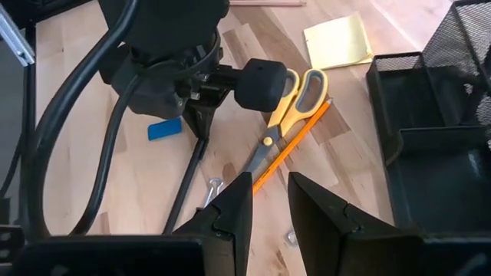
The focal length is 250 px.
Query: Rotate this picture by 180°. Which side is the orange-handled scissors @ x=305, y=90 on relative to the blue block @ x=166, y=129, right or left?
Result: left
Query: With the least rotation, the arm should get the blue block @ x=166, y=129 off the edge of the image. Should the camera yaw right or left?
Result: right
